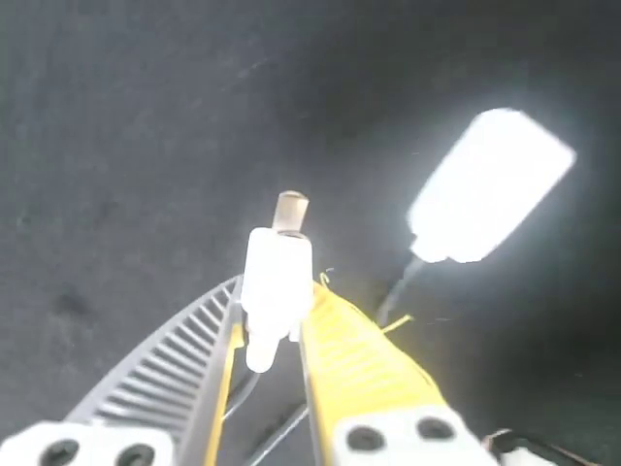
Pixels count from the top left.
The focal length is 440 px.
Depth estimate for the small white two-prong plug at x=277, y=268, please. 11.2 cm
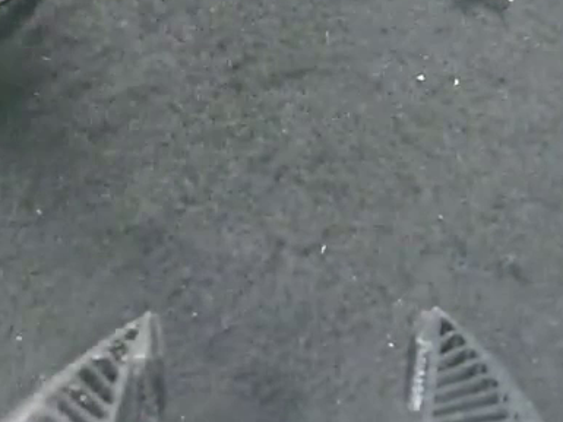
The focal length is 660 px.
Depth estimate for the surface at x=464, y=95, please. 19.5 cm
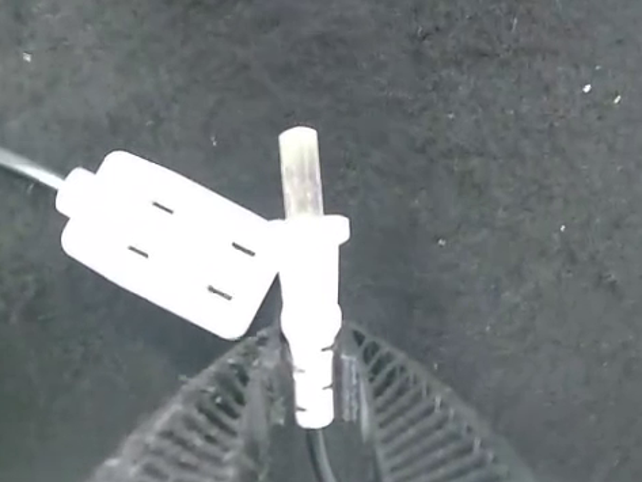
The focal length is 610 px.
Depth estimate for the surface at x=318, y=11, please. 17.8 cm
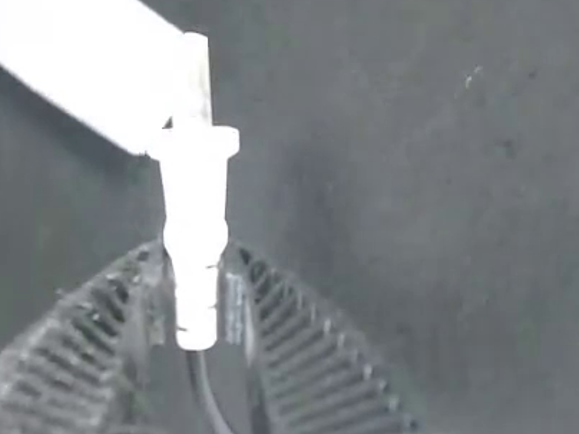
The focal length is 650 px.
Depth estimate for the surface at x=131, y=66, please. 16.1 cm
